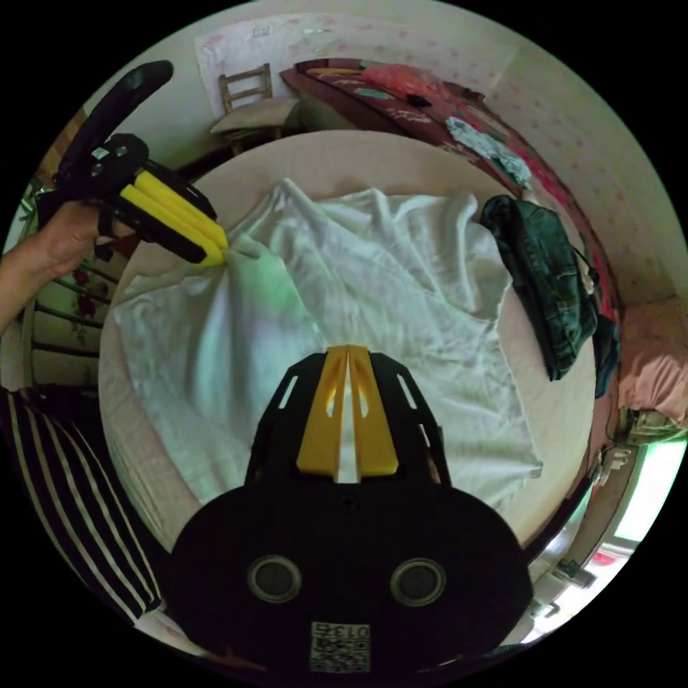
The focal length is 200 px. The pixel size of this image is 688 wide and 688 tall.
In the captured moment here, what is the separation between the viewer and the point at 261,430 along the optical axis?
0.225ft

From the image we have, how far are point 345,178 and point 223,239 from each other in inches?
6.45

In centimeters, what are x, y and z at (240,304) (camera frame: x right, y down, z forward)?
(-9.2, -3.9, 16.0)

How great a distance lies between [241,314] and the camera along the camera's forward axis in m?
0.160

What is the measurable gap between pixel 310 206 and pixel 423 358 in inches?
7.12

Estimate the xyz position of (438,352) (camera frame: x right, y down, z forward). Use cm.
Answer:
(9.0, 0.4, 18.2)

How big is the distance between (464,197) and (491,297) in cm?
14.3

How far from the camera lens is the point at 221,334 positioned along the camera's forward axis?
0.159 m

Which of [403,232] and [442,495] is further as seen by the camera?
[403,232]

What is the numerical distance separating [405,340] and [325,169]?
0.776ft

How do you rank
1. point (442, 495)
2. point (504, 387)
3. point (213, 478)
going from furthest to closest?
point (504, 387) → point (213, 478) → point (442, 495)

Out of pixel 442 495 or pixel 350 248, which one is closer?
pixel 442 495

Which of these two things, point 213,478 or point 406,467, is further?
point 213,478

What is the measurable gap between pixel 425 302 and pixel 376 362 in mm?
119

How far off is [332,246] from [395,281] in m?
0.069

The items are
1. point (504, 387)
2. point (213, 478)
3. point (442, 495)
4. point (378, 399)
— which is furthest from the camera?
point (504, 387)

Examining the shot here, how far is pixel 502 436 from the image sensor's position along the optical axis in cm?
18.0

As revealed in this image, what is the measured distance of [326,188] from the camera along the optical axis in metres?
0.192

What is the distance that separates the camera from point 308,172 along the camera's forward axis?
0.633 ft

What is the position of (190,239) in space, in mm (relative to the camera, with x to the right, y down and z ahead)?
(-121, -85, 115)

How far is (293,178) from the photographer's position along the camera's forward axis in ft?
0.623

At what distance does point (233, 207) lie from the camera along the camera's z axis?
0.178m

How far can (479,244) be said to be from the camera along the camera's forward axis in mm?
205
